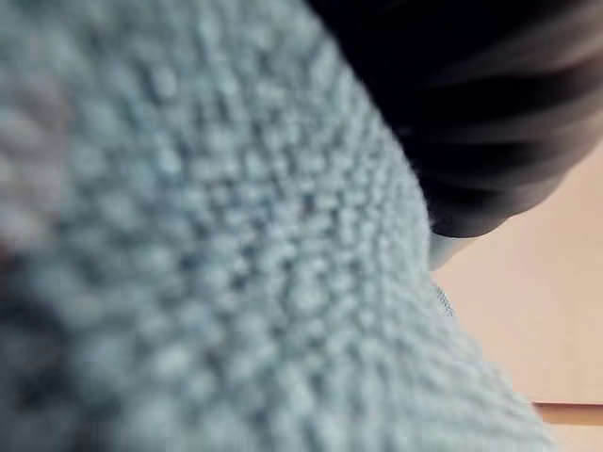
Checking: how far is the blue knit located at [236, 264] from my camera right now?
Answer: About 4.1 centimeters from the camera.
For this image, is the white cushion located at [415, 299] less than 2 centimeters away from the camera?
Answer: I'd need a view that shows the white cushion, and this one doesn't.
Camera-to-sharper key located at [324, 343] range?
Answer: The camera can't see the sharper key from here.
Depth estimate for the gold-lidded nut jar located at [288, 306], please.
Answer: I don't see any gold-lidded nut jar in this image.
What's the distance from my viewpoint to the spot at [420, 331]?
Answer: Around 5.0 centimeters.
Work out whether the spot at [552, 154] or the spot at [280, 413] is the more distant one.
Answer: the spot at [552, 154]
